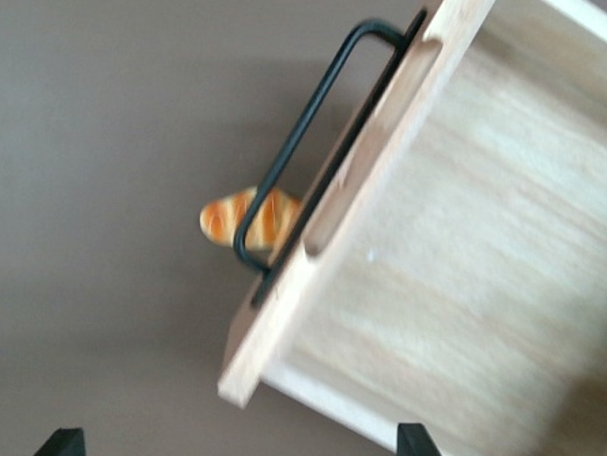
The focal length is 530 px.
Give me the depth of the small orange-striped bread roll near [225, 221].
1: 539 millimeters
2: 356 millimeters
1: 539 millimeters
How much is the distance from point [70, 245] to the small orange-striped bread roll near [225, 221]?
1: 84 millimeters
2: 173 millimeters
2: 173 millimeters
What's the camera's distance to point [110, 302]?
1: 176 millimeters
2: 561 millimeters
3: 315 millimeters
2: 561 millimeters
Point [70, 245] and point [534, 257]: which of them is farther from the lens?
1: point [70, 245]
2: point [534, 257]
1: point [70, 245]
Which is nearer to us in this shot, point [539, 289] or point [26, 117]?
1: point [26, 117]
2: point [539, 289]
2: point [539, 289]
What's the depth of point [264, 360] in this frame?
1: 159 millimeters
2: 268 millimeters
2: 268 millimeters
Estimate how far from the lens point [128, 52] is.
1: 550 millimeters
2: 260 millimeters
1: 550 millimeters
